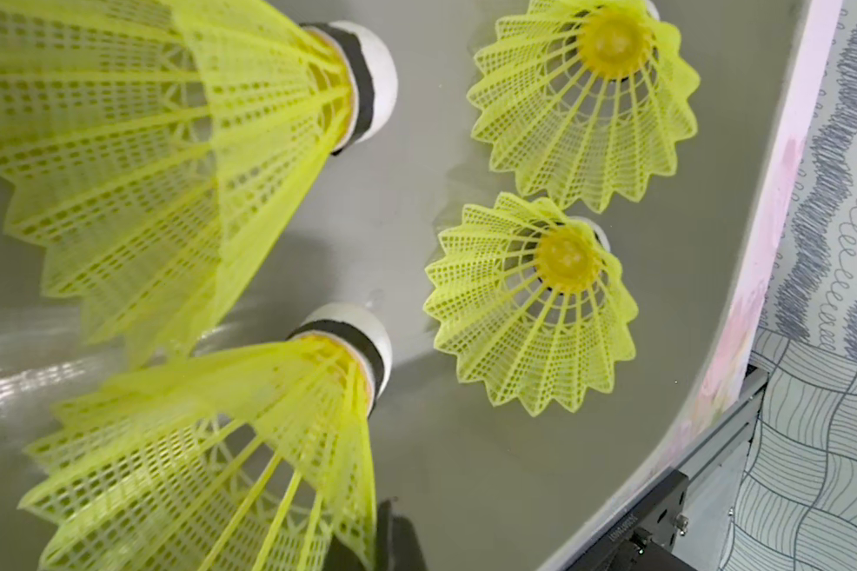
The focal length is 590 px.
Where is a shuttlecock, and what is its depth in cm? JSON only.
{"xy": [530, 306], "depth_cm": 21.3}
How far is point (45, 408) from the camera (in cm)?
11.9
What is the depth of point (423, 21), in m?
0.16
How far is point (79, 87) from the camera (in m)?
0.10
